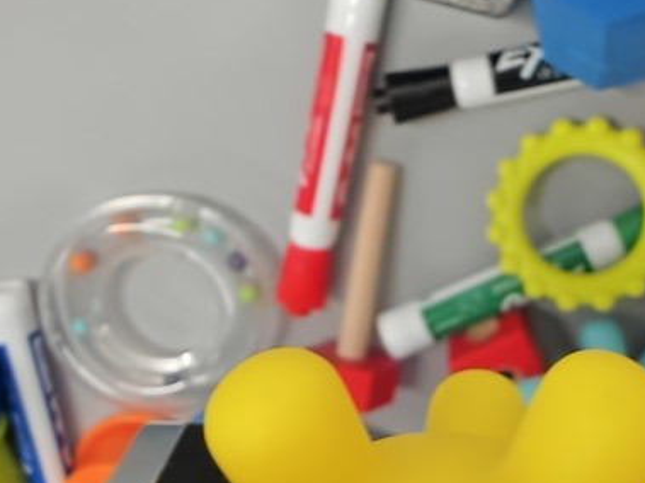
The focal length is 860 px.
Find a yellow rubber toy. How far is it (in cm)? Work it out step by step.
Location: (569, 140)
Edges: (587, 123), (587, 303)
Size in the image = 303 - 123 = 180 px
True size ≈ 6.3 cm
Distance from the camera = focal length · true size / size in the image = 860 · 6.3 / 180 = 30.1 cm
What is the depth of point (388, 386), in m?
0.315
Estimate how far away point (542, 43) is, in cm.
27.4
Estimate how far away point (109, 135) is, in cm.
31.1
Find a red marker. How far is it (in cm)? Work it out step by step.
Location: (358, 7)
Edges: (304, 145), (355, 154)
Size in the image = √((355 - 304)² + (154 - 145)²) = 52 px
True size ≈ 1.7 cm
Distance from the camera = focal length · true size / size in the image = 860 · 1.7 / 52 = 28.1 cm
